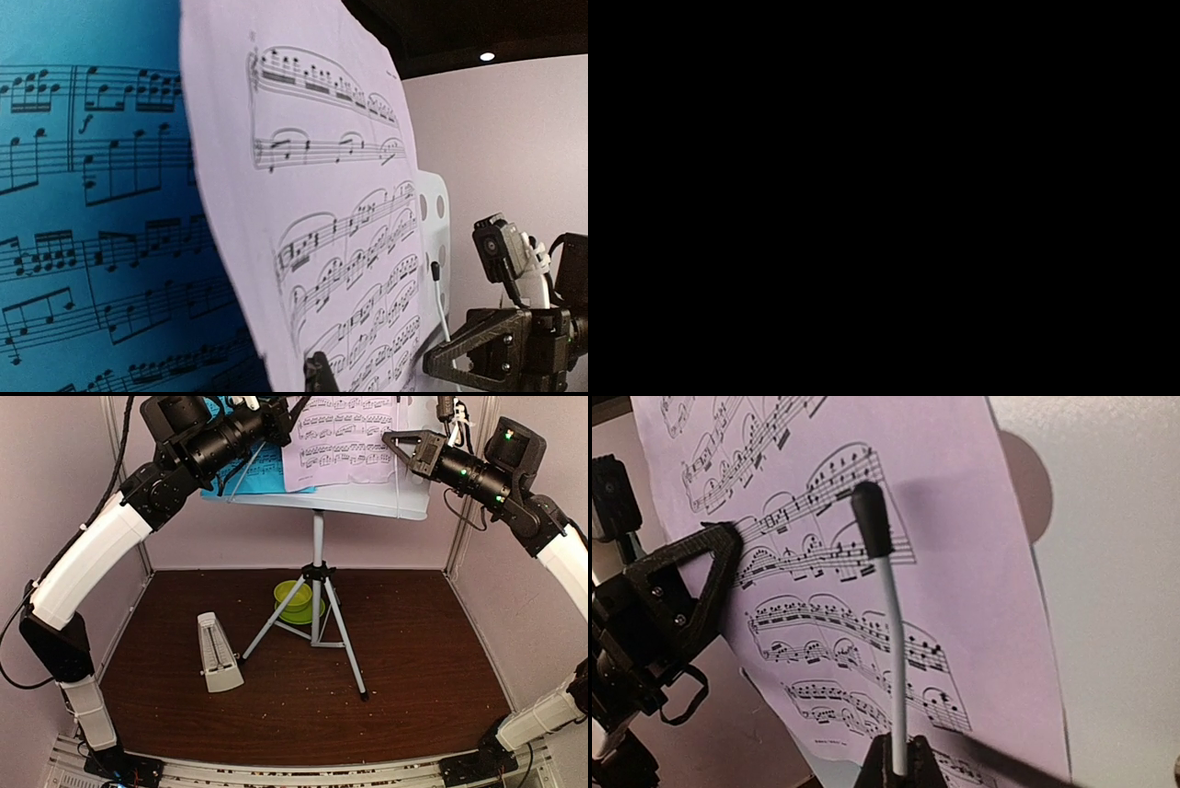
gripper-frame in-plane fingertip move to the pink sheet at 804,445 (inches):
left: 1 / up: 3
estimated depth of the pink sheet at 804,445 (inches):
4
